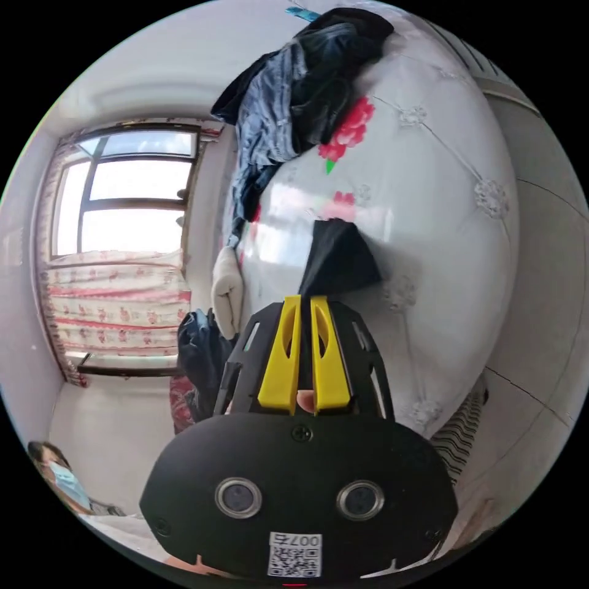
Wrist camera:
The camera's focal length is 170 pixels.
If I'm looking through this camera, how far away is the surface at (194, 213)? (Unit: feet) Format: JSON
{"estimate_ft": 4.9}

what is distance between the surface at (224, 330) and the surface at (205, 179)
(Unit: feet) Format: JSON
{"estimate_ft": 5.7}

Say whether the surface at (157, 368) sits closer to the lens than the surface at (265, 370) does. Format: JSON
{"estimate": false}

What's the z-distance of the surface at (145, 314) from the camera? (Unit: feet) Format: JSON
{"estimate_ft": 4.9}

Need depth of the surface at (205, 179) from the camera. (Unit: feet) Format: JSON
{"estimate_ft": 4.6}

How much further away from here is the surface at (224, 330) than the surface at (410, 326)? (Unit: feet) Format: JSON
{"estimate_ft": 1.8}

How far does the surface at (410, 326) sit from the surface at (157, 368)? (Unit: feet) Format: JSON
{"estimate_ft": 7.6}

